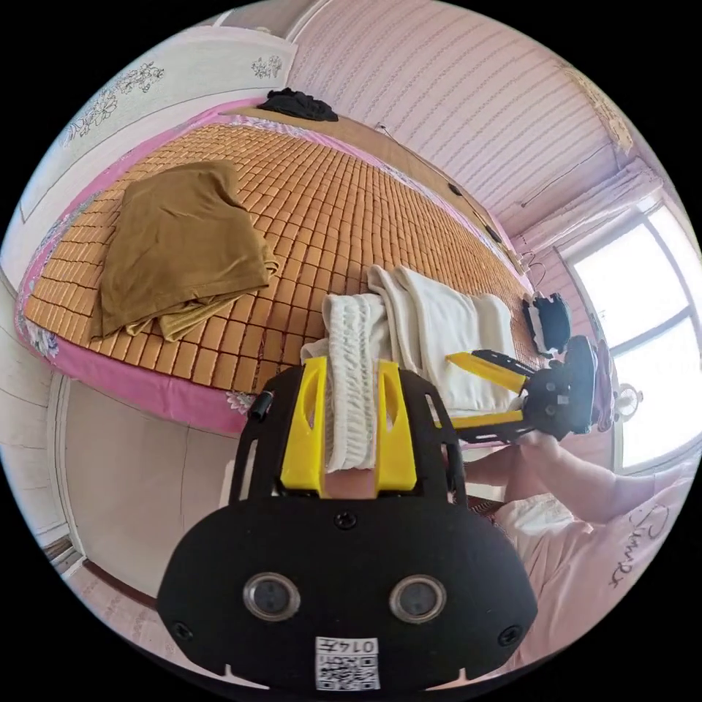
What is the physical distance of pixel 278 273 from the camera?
26.6cm

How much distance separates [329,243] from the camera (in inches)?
13.01

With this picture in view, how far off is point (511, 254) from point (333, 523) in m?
1.76

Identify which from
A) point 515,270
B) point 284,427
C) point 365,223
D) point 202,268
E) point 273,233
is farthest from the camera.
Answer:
point 515,270

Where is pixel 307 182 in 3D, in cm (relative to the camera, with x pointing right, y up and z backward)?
(-11.4, 41.5, -37.3)

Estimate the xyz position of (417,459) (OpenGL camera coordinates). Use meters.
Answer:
(0.022, -0.037, -0.067)

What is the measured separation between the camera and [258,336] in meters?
0.23

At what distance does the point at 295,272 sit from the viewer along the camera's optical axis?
0.919 feet

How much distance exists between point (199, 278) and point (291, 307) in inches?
4.87

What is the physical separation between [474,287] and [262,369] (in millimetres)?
652

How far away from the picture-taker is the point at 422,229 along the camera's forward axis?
54.1cm

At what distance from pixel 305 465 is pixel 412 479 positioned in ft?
0.12

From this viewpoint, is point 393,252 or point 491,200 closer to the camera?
point 393,252

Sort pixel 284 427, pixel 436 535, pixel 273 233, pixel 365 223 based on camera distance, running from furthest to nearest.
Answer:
pixel 365 223
pixel 273 233
pixel 284 427
pixel 436 535

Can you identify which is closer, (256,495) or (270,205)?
(256,495)

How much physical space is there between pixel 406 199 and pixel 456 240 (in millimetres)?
242

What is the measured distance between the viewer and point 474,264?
0.66 m

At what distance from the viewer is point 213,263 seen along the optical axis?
197 mm

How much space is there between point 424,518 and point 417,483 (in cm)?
1.5

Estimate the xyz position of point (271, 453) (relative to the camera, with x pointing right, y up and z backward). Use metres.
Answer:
(-0.031, -0.035, -0.067)

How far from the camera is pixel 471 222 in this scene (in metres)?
0.90

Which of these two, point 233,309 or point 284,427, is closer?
point 284,427

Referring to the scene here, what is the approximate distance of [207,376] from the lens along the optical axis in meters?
0.19
